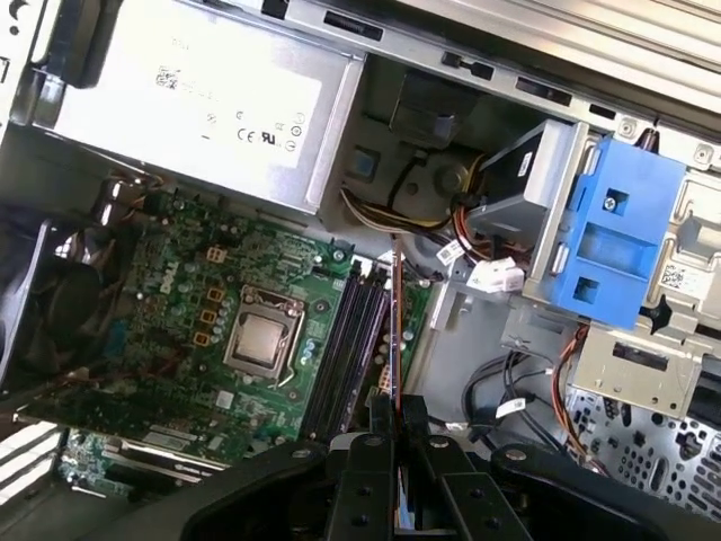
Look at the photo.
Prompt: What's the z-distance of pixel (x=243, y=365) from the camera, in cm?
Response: 35.2 centimetres

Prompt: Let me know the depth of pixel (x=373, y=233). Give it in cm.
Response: 36.5 centimetres

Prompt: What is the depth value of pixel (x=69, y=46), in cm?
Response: 19.5 centimetres

